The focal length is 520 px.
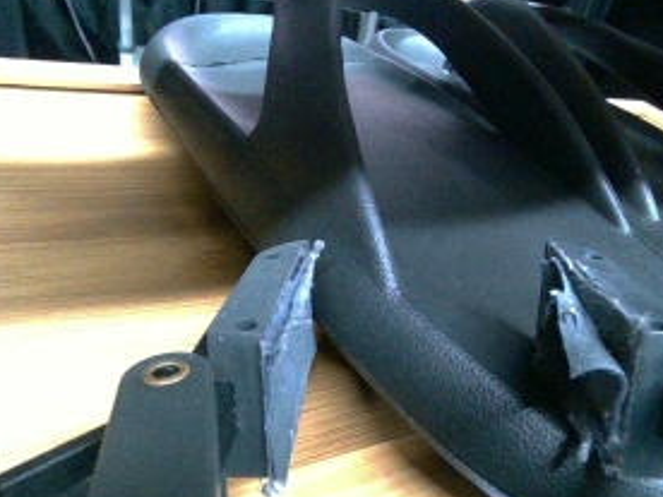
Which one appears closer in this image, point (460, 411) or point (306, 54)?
point (460, 411)

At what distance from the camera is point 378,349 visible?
0.087 m

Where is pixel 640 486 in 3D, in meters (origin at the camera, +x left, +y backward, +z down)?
(-0.043, -0.069, 0.034)

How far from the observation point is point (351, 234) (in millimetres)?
95

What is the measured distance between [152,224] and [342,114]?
7.8cm

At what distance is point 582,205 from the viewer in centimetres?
15.3

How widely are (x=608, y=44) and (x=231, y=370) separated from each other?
0.235 metres

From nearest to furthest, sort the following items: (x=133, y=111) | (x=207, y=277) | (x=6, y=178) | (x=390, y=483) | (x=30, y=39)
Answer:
(x=390, y=483) < (x=207, y=277) < (x=6, y=178) < (x=133, y=111) < (x=30, y=39)

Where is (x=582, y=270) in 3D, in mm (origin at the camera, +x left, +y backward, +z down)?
(-41, -82, 4)

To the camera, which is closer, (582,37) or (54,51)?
(582,37)

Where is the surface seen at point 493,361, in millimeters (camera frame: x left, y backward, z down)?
(-27, -84, 19)

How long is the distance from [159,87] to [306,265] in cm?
12.9

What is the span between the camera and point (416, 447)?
0.104 meters

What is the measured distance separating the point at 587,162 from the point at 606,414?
10.6cm

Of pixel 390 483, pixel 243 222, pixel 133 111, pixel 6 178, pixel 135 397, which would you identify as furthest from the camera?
pixel 133 111

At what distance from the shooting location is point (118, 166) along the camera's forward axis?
18.1cm

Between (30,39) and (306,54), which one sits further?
(30,39)

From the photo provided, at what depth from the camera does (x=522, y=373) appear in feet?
0.275

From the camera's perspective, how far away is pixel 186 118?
17.1 centimetres

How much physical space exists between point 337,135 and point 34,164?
11.8cm

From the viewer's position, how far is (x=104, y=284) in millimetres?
136

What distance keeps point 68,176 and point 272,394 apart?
130 mm

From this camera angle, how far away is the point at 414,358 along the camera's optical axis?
3.30 inches
